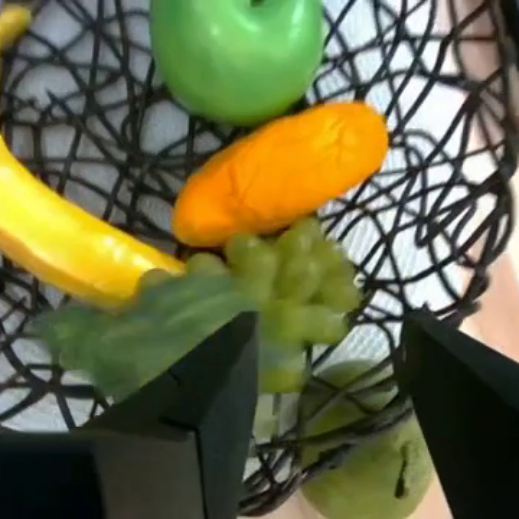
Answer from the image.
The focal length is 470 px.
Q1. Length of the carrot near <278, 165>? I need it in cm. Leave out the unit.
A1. 11.2

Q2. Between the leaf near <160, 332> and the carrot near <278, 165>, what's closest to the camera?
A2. leaf

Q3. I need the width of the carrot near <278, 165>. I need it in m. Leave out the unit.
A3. 0.043

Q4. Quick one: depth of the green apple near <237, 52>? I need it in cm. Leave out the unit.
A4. 19.5

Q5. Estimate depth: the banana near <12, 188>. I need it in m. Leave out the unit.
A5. 0.196

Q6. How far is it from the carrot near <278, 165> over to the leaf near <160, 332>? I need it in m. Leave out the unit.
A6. 0.089

